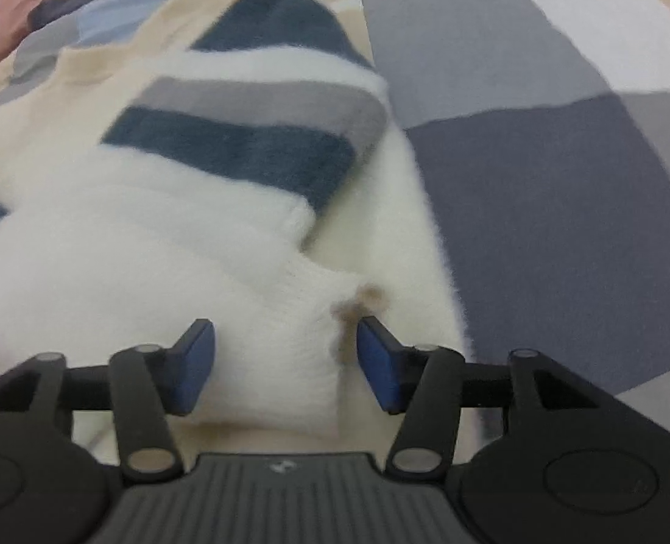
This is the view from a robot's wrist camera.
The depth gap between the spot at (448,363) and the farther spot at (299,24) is twenty centimetres.
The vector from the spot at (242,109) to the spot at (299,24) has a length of ten centimetres.
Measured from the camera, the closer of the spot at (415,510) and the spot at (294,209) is the spot at (415,510).
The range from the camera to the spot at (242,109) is twenty-five centimetres.
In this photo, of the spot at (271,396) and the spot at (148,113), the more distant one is the spot at (148,113).
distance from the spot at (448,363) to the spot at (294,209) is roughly fourteen centimetres
